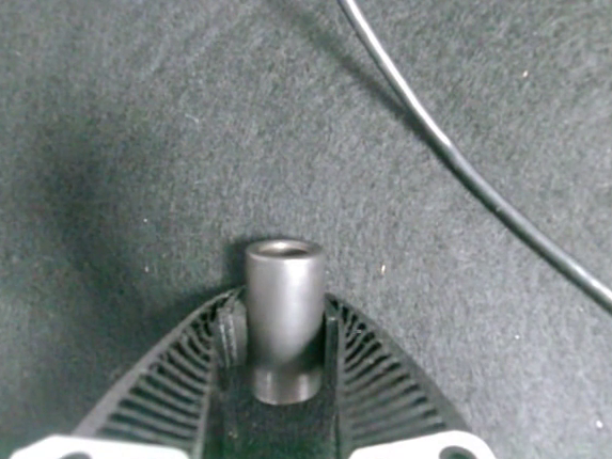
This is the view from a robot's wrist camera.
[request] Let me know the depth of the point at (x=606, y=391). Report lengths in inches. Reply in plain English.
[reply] In camera coordinates, the point at (x=606, y=391) has a depth of 4.6 in.
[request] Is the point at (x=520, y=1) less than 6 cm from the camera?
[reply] no
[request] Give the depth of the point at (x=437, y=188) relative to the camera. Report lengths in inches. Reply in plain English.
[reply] The camera sees the point at (x=437, y=188) at a depth of 4.9 in.
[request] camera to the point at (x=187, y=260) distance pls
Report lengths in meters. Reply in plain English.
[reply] From the viewpoint of this photo, the point at (x=187, y=260) is 0.137 m away.
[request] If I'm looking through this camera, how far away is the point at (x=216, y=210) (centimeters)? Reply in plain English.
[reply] In this image, the depth of the point at (x=216, y=210) is roughly 13.6 cm.
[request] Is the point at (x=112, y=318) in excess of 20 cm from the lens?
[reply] no
